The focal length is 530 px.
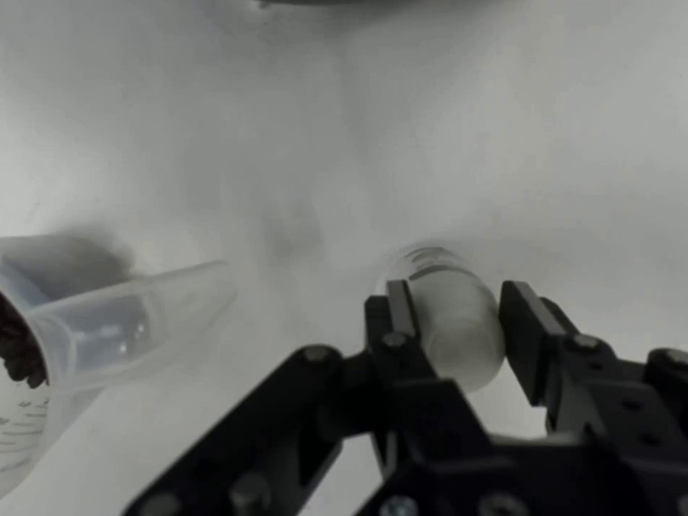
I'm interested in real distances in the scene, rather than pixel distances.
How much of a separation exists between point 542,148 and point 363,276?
9.1cm

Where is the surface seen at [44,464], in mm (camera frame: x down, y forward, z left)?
(97, 249, 139)

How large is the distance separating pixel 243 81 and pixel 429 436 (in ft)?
0.57

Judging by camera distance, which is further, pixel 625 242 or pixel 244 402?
pixel 625 242

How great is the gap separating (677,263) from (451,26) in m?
0.14

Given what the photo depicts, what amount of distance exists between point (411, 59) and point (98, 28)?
0.424 feet

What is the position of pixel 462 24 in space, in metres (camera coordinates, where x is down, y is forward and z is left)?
(-0.094, 0.210, -0.048)

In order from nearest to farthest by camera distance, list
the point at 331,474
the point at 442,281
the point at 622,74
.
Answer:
the point at 442,281
the point at 622,74
the point at 331,474

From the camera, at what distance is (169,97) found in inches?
8.74

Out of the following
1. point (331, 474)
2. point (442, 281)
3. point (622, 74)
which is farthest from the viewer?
point (331, 474)

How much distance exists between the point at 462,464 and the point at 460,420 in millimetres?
12

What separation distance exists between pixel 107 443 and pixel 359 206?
159 mm

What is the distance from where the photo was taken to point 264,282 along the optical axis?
23.0 cm

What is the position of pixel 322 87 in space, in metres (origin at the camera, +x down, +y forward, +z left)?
(-0.070, 0.217, 0.009)

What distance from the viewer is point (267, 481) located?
9.0cm

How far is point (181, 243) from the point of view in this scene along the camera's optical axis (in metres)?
0.23

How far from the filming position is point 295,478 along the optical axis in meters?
0.10

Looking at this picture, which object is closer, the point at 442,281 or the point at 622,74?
the point at 442,281

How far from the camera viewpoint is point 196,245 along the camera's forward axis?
0.754ft

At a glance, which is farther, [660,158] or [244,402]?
[660,158]

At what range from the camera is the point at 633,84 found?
0.687ft

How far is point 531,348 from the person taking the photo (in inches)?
5.53

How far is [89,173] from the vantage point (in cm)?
22.9
